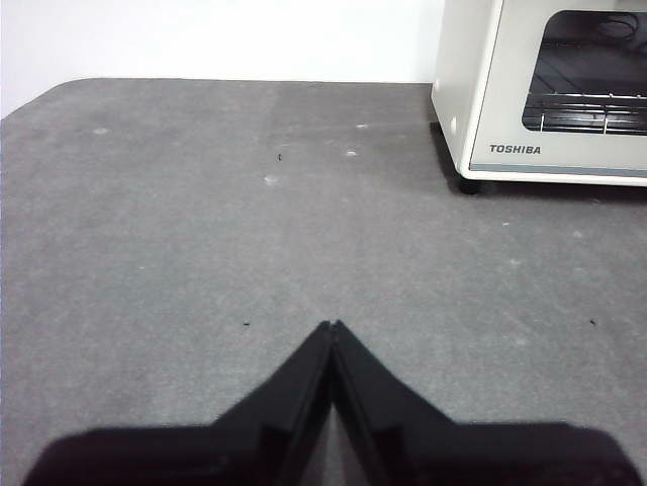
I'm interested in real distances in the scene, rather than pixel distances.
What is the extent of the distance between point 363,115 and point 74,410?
0.461 m

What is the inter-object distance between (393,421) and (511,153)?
0.346 m

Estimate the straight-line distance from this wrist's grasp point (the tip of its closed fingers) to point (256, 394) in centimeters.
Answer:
3.7

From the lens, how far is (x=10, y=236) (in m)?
0.351

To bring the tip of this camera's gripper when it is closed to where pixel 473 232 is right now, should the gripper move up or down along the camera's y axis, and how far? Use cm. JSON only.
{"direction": "up", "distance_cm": 3.9}

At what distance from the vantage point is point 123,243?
347mm

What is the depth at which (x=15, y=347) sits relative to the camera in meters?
0.262

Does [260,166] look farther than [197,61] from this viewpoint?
No

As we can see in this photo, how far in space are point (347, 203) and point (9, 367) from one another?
0.869 feet

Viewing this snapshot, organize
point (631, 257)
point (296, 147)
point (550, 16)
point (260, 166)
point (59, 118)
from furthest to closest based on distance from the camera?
point (59, 118) > point (296, 147) > point (260, 166) > point (631, 257) > point (550, 16)

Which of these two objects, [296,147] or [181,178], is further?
[296,147]

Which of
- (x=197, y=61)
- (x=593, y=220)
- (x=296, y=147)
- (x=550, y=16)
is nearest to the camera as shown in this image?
(x=550, y=16)

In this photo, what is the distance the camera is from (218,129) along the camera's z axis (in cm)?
53.6

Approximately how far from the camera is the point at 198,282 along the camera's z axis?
1.021 ft

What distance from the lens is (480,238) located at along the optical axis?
36.3 cm

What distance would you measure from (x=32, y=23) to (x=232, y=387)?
26.31 inches

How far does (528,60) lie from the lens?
1.106ft

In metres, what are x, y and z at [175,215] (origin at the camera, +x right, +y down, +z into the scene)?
(-0.129, -0.024, 0.381)

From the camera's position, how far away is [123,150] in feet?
1.574

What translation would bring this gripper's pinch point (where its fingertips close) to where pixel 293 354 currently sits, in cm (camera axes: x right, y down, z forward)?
(-1.0, -0.4, -1.6)

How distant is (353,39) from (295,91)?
115mm

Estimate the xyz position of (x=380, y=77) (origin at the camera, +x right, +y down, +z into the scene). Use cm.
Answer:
(7.5, -25.2, 69.9)

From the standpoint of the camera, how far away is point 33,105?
0.584 m

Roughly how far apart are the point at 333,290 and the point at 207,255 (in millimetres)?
98

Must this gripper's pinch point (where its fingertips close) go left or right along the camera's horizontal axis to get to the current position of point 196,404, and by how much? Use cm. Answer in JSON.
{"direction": "left", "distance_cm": 6.9}

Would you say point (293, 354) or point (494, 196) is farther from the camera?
point (494, 196)

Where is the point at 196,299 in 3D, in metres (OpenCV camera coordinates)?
(-0.087, 0.036, 0.298)
